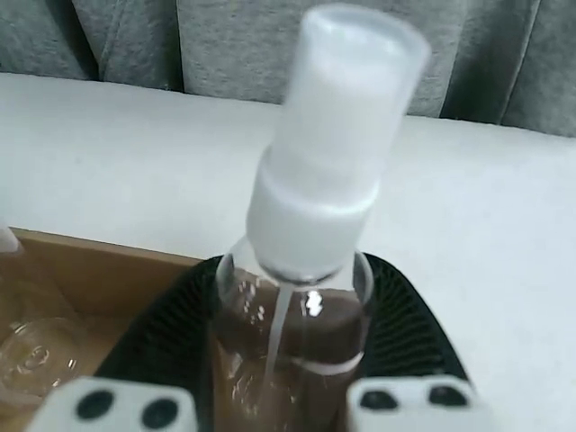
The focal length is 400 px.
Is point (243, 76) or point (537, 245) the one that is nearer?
point (537, 245)

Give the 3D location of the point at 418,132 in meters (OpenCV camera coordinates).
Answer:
(0.085, -0.058, 0.280)

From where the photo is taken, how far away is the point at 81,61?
350 mm

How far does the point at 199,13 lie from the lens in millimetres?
287

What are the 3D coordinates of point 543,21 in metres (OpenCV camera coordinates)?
(0.166, -0.131, 0.271)

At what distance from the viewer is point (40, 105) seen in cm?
28.4

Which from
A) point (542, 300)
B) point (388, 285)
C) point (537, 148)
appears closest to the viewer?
point (388, 285)

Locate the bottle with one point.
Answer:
(288, 352)

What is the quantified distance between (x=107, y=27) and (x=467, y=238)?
307 mm

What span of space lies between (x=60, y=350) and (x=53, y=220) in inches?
3.08

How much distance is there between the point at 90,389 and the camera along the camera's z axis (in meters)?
0.075

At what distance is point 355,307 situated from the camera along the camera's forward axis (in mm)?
107

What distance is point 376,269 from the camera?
0.120 metres

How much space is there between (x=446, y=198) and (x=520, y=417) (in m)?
0.119

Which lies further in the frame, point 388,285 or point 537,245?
point 537,245

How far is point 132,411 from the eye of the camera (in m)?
0.071

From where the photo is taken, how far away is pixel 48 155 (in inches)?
9.91

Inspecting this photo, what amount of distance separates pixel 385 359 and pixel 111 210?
18.8 cm
